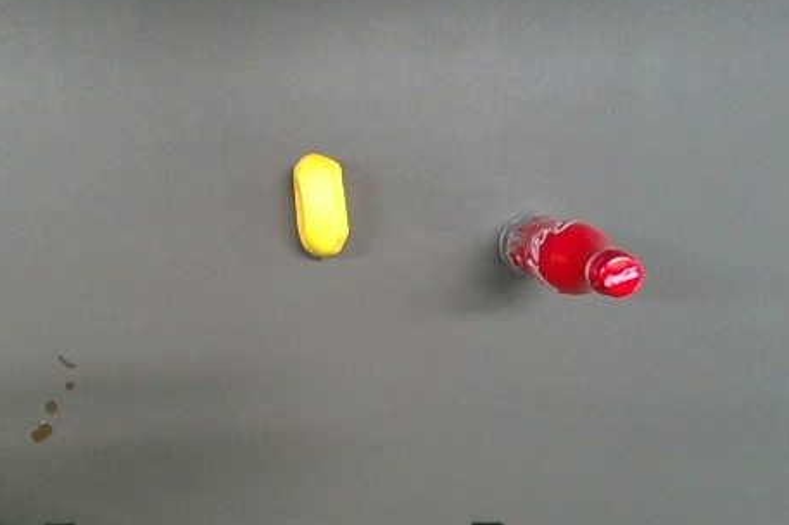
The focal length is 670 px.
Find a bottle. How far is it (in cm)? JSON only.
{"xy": [567, 254], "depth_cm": 44.2}
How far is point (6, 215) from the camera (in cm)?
57.2
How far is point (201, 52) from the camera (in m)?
0.546
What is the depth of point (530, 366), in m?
0.600
